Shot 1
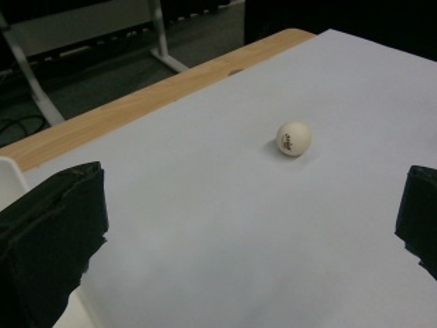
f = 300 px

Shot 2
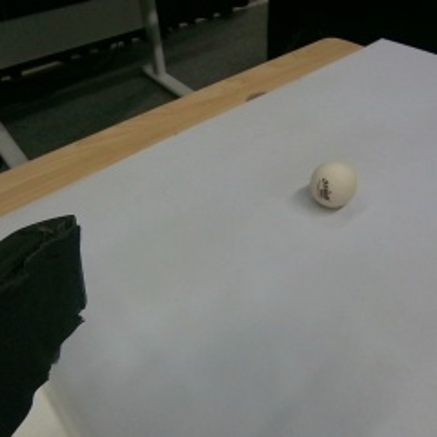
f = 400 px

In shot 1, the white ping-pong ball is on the right.
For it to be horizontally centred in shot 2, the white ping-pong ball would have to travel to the left.
